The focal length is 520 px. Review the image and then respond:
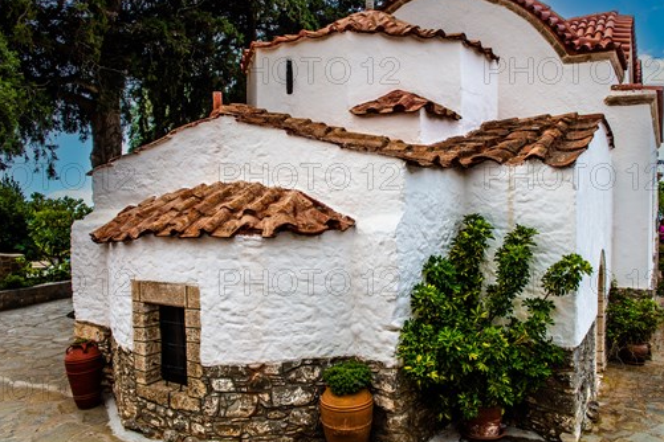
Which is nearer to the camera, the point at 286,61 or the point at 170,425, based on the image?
the point at 170,425

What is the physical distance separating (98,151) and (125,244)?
312 inches

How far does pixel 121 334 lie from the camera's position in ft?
20.0

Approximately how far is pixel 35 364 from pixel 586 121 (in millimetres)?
9269

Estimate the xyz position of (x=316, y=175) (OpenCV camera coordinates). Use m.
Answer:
(-0.17, -0.51, 5.75)

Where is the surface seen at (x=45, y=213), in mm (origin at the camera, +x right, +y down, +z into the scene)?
(-6785, -177, 12582)

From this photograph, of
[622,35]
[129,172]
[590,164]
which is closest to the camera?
[590,164]

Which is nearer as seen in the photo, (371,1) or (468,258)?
(468,258)

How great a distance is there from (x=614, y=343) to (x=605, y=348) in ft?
0.66

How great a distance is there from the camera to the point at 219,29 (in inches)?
496

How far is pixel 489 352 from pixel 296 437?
6.88 feet

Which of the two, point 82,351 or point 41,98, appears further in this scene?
point 41,98

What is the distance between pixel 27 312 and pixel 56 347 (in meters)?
3.73

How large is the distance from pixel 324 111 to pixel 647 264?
19.5ft

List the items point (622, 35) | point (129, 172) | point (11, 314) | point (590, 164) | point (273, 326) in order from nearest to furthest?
point (273, 326) → point (590, 164) → point (129, 172) → point (622, 35) → point (11, 314)

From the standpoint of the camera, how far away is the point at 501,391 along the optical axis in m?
5.14

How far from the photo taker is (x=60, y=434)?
6.04 m

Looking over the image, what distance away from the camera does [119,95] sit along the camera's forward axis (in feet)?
40.2

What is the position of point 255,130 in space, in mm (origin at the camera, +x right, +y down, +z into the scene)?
(-901, -1068, 6137)

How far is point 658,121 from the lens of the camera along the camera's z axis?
992 centimetres

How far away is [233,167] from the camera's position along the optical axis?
633 centimetres

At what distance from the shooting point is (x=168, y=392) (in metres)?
5.52

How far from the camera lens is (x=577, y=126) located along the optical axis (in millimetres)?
6622
